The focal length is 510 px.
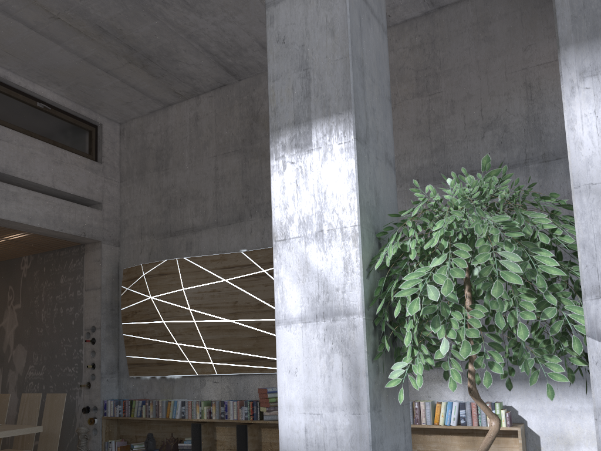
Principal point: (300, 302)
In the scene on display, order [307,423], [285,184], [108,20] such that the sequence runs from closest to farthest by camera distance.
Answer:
[307,423], [285,184], [108,20]

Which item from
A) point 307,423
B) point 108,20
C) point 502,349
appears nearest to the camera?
point 502,349

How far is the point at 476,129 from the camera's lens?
520 centimetres

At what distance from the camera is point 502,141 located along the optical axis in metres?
5.07

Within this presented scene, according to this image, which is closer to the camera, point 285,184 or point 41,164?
point 285,184

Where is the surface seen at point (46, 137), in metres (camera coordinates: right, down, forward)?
(-3.35, -2.17, 6.77)

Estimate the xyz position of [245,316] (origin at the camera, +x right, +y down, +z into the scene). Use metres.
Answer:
(-0.68, 0.16, 6.29)

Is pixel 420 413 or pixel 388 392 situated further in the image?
pixel 420 413

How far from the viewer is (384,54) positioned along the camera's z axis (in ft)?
8.22

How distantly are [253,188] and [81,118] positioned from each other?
9.50 ft

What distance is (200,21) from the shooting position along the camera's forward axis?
18.2ft

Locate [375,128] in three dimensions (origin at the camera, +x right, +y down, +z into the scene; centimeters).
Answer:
(33, -77, 228)

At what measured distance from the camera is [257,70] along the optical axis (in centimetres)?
652

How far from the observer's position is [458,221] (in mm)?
1795

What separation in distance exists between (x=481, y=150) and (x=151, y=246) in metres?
4.51

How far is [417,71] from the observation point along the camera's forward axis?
5.56 metres

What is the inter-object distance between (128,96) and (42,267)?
2.94m

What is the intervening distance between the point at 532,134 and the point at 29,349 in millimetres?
7432

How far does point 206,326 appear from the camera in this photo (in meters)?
6.46

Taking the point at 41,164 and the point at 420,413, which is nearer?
the point at 420,413

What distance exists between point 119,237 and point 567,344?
6.97 metres

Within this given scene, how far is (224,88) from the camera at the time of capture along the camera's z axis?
6.86 meters

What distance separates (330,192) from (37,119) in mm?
6150
